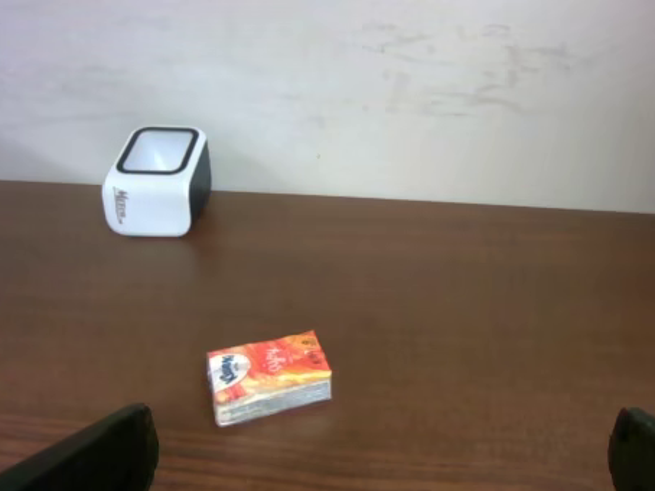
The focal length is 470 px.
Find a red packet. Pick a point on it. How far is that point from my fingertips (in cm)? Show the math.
Where the fingertips would meet: at (380, 430), depth ≈ 9.5 cm
Red packet: at (267, 374), depth ≈ 29.8 cm
Ahead = object depth - fingertip depth = 29.8 - 9.5 = 20.3 cm
Right of the fingertips ≈ -7.2 cm
Down from the fingertips ≈ 3.9 cm
Straight-line distance = √(ahead² + right² + down²) = √(20.3² + (-7.2)² + 3.9²) = 21.9 cm
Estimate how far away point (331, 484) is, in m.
0.27
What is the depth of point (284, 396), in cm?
29.5
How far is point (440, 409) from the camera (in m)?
0.32
